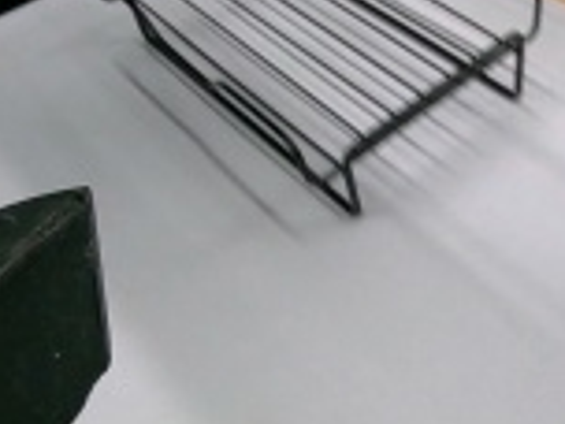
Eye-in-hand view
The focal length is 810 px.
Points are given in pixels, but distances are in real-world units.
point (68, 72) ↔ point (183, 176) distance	12 centimeters.
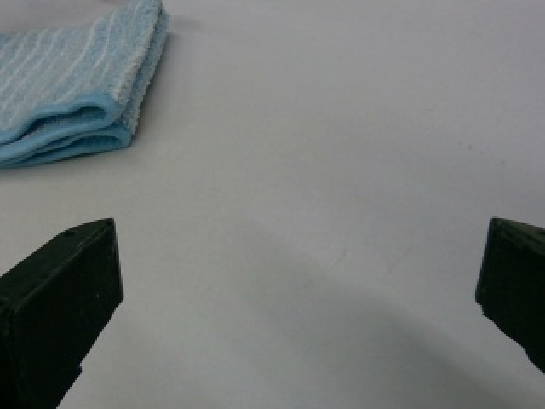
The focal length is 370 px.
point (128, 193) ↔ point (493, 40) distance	22 centimeters.
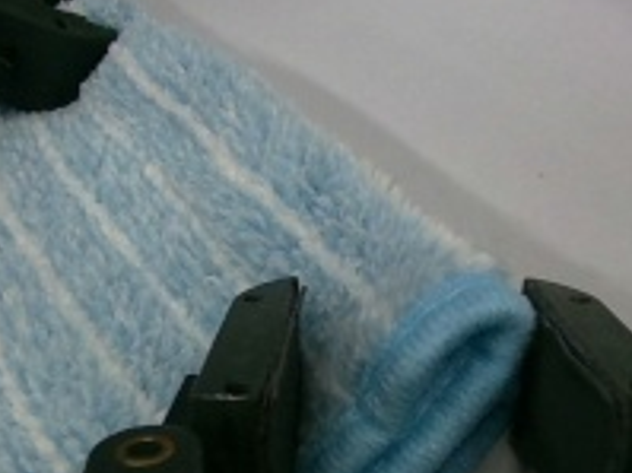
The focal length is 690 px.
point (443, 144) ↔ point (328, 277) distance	6 centimeters.
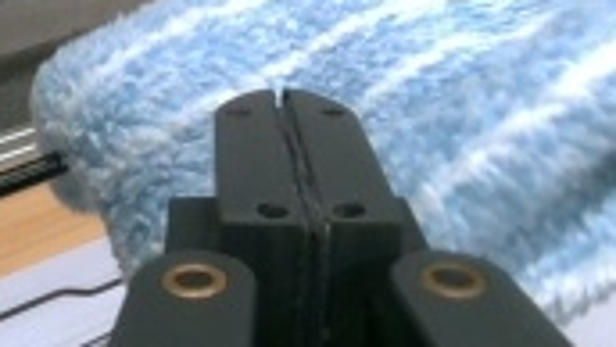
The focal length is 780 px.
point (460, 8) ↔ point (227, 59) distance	4 centimeters.
